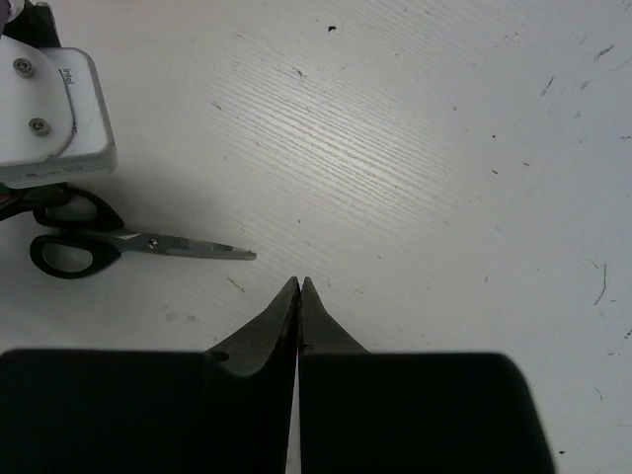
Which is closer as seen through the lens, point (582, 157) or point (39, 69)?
point (39, 69)

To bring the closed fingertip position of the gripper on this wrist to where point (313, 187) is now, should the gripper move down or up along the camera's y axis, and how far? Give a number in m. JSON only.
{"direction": "up", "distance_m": 0.055}

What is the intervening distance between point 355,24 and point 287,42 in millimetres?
49

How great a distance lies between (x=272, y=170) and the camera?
0.883 ft

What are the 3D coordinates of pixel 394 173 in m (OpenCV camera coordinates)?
(0.054, -0.048, 0.266)

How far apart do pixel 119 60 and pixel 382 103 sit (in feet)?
0.616

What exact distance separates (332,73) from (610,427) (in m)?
0.311

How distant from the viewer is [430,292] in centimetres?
26.7

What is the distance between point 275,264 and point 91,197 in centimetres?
13.7

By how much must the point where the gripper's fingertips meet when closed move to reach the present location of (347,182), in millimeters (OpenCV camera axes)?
(28, -58, 118)

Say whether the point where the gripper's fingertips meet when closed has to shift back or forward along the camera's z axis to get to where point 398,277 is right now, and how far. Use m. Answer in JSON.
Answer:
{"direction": "forward", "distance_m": 0.118}

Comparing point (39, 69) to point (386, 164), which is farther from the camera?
point (386, 164)

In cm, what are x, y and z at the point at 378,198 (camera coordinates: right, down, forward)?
(4.3, -3.0, 26.7)

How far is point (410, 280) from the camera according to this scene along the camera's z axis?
0.267 meters

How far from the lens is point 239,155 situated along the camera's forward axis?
27.0cm

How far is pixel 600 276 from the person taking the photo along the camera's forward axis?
0.862ft

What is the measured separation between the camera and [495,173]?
0.866ft

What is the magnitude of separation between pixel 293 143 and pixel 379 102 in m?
0.066

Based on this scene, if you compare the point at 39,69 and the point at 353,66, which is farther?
the point at 353,66

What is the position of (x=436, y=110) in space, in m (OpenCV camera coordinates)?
(0.083, -0.091, 0.264)

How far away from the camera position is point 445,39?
26.3 centimetres

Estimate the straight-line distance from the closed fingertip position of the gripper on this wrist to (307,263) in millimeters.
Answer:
120

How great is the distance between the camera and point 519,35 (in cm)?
26.1

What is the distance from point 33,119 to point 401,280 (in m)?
0.218

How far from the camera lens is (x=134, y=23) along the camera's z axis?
270mm
